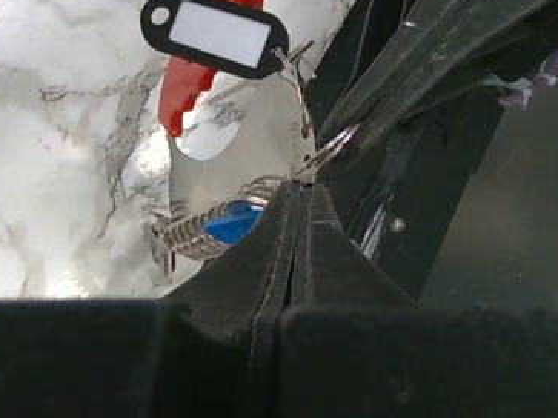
- Which half of the picture (left or right) would you mask so that the red clip disappears?
= left
- Suppose the photo fades out column by column, beginning on the right. Is the red clip gone before the middle of the picture?
= no
